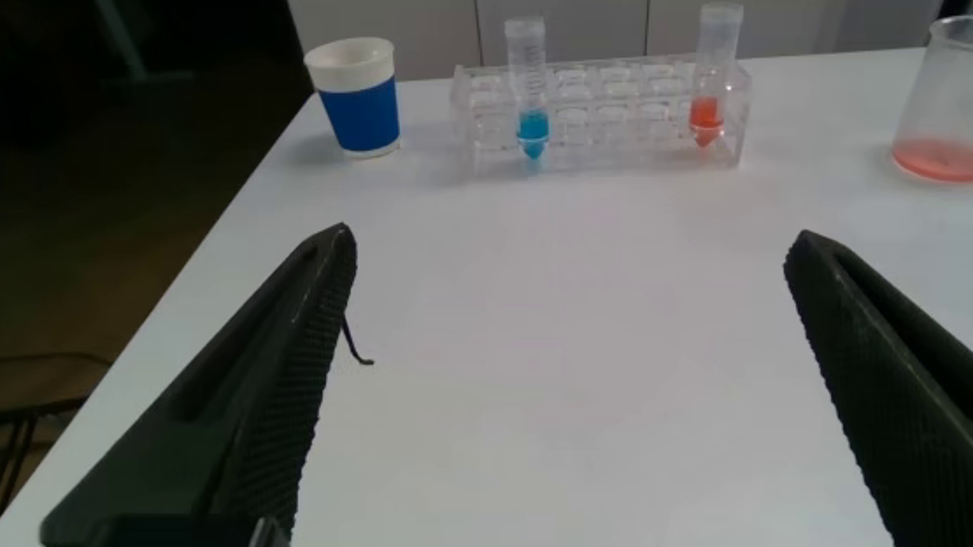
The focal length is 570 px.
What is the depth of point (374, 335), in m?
0.353
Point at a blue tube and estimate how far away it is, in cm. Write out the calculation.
Location: (528, 83)
Endpoints: (523, 19), (538, 158)
Apparent size = √((538 - 523)² + (158 - 19)²) = 140 px
True size ≈ 11.0 cm
Distance = focal length · true size / apparent size = 570 · 11.0 / 140 = 44.8 cm
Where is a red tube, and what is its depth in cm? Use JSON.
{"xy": [717, 74], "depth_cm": 45.3}
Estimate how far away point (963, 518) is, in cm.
7.0
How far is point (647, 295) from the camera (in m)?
0.362
